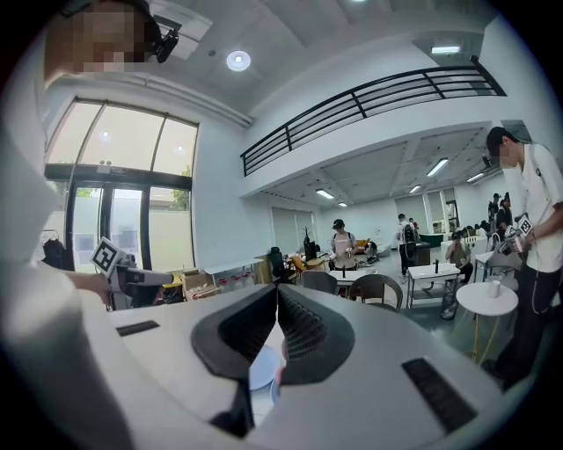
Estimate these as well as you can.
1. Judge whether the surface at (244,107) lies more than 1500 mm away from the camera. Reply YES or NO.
YES
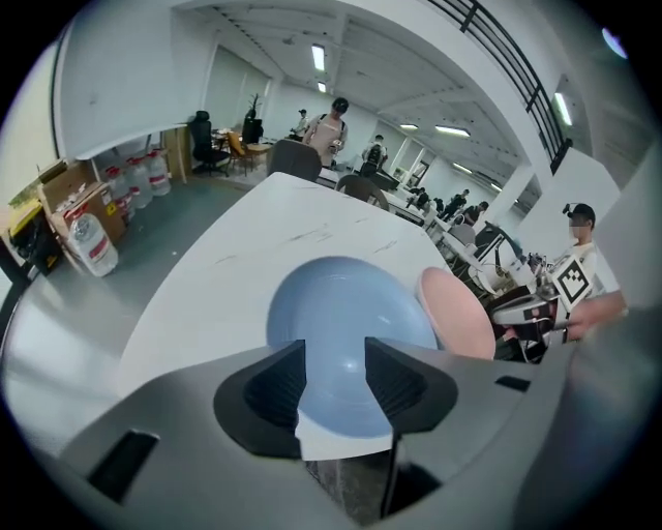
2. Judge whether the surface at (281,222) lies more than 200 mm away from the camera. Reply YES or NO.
YES
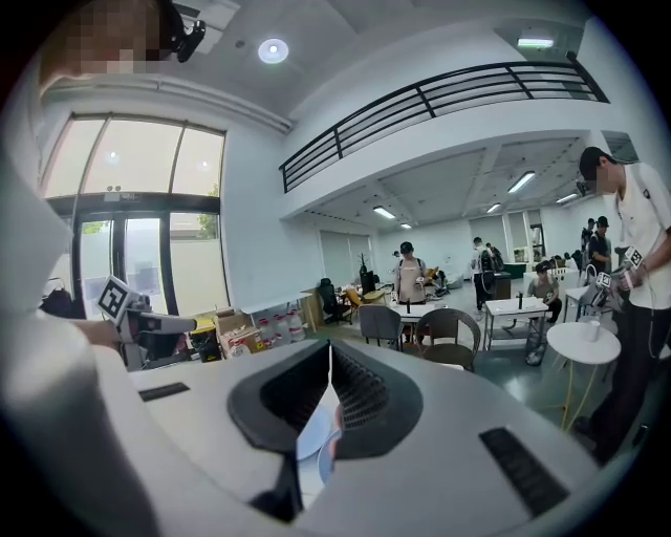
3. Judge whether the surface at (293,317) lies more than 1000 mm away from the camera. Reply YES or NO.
YES
